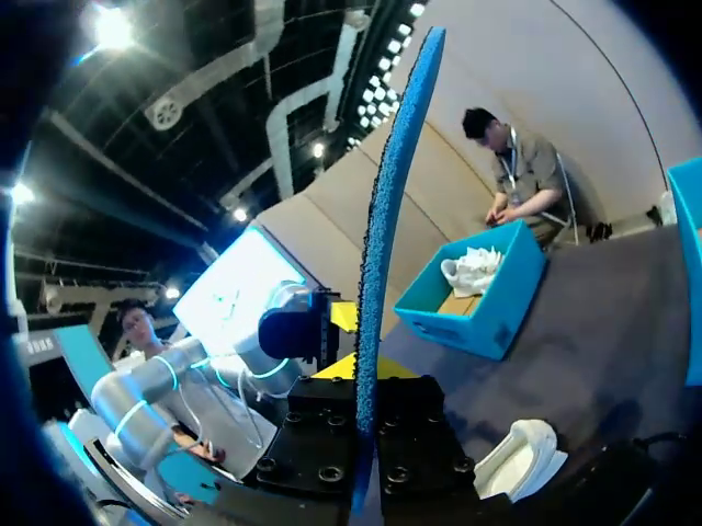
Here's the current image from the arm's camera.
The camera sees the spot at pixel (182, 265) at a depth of 470.8 cm.
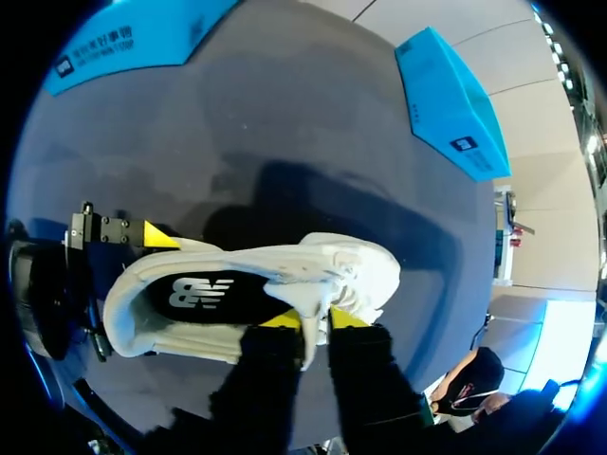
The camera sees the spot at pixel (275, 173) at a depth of 21.5 cm.
